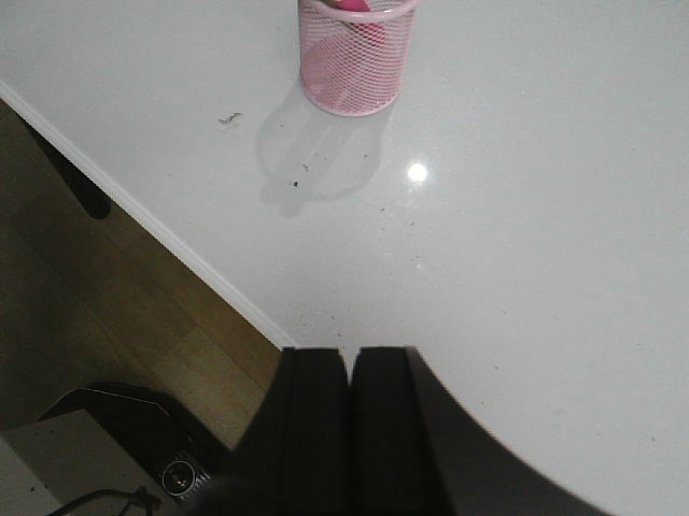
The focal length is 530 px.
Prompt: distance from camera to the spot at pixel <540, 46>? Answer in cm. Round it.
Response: 45 cm

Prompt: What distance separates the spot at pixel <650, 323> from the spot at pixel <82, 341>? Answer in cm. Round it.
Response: 109 cm

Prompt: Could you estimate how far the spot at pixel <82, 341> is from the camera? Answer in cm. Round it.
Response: 112 cm

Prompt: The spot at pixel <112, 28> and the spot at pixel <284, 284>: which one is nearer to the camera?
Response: the spot at pixel <284, 284>

